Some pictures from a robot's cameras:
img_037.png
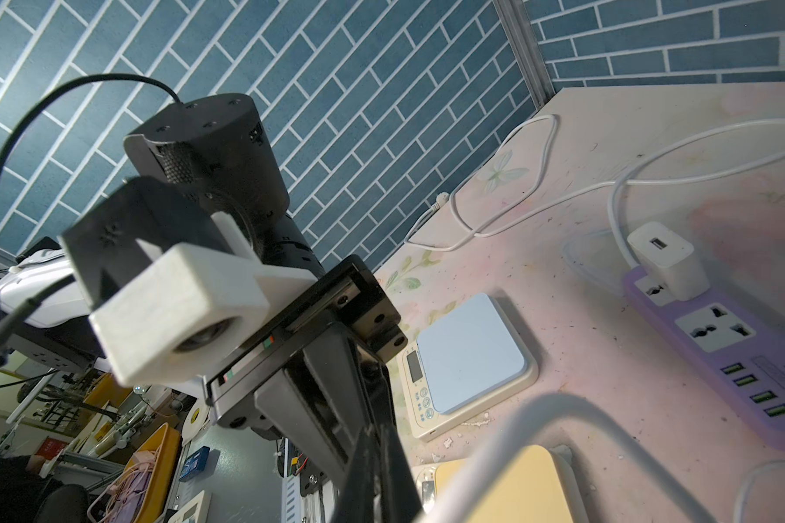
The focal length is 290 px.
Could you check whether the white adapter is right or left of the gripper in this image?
right
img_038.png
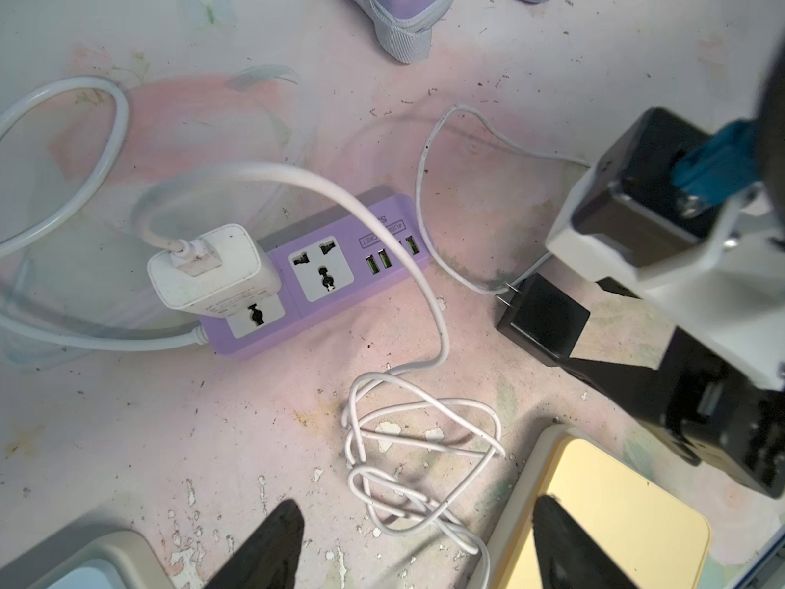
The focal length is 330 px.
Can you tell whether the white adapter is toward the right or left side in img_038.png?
left
